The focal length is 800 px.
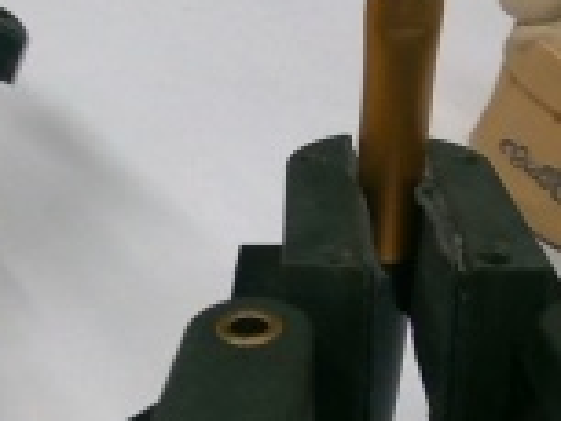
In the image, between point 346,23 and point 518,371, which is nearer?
point 518,371

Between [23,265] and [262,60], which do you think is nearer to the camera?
[23,265]

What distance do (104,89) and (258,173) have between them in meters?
0.096

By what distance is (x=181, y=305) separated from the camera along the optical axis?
0.921 feet

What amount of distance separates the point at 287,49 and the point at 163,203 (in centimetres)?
12.1

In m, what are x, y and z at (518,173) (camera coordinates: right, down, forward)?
(0.086, -0.013, 0.283)

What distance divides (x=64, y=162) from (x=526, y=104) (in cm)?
18.8

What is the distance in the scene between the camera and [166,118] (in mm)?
357

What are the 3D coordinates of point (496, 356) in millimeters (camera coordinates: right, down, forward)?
(20, 14, 75)

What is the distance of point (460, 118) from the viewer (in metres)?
0.351

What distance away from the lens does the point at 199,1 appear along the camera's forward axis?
0.432m

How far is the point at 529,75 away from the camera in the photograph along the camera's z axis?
0.850 feet

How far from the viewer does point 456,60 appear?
38.5cm

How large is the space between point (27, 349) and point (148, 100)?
13.9 cm

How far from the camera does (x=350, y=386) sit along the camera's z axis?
0.076 meters

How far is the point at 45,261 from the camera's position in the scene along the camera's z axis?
0.297 m

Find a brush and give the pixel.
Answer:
(401,64)

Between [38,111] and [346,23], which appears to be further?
[346,23]
